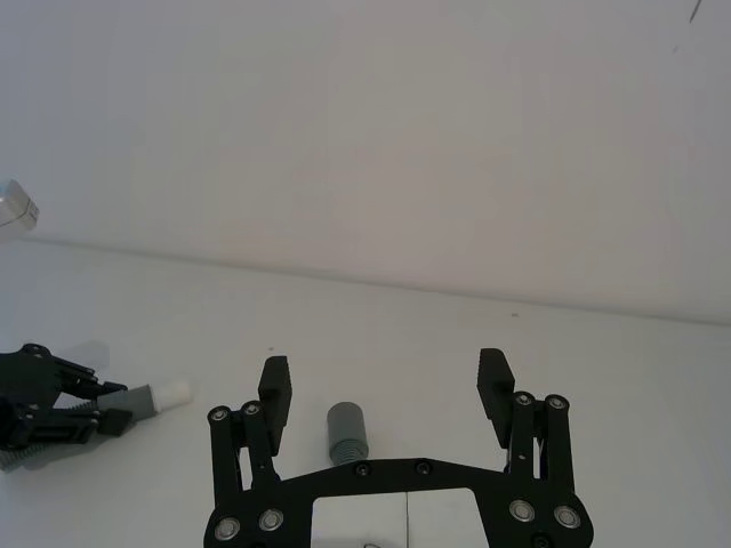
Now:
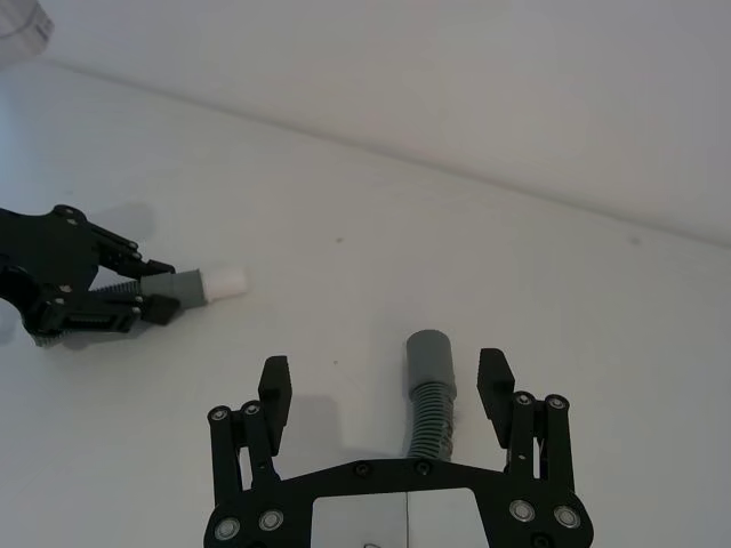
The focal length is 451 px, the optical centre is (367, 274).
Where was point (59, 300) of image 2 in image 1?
[29, 416]
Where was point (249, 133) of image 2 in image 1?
[191, 267]
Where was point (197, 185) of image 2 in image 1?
[146, 316]
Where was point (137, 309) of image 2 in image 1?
[95, 421]
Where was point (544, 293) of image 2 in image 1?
[445, 366]
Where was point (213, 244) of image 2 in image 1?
[161, 363]
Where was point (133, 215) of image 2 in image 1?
[88, 347]
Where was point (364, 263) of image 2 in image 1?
[293, 361]
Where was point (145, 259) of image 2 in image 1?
[101, 382]
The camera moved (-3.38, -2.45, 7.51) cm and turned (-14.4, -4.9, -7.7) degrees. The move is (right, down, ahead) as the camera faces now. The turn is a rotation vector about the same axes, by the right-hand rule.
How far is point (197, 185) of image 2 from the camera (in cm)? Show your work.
Same point in image 1: (146, 316)
Lens distortion: small
With the camera's turn undone = (146, 316) rotated by (14.4, 4.9, 7.7) degrees = (193, 176)
Disparity in y = 176 - 185 = -9 px, too small to triangulate
Depth by eye: about 41.5 cm
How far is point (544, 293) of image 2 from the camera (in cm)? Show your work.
Same point in image 1: (445, 366)
Lens distortion: small
With the camera's turn undone = (445, 366) rotated by (14.4, 4.9, 7.7) degrees = (478, 264)
Disparity in x = 478 - 544 = -66 px
Pixels from centre = 478 - 367 = 111 px
Depth = (focal length * move right - pixels from centre * move ahead) / disparity = (451 * (-3.38) - 111 * 7.51) / (-66) = (-1524.38 - 833.61) / (-66) = -2357.99 / (-66) = 35.7 cm
